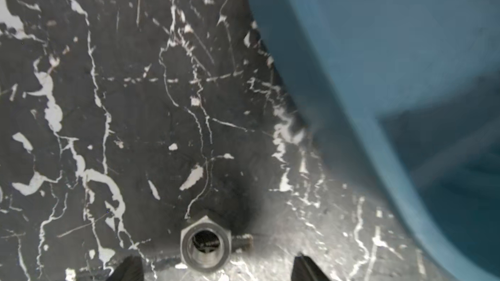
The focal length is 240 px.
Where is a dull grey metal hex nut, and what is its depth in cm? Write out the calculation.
Location: (206, 237)
Edges: (206, 215), (206, 272)
Apparent size = 272 - 215 = 57 px
Physical size ≈ 2.8 cm
Distance = focal length * physical size / apparent size = 240 * 2.8 / 57 = 11.8 cm
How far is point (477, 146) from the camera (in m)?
0.120
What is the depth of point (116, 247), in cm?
12.1
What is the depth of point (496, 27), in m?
0.119
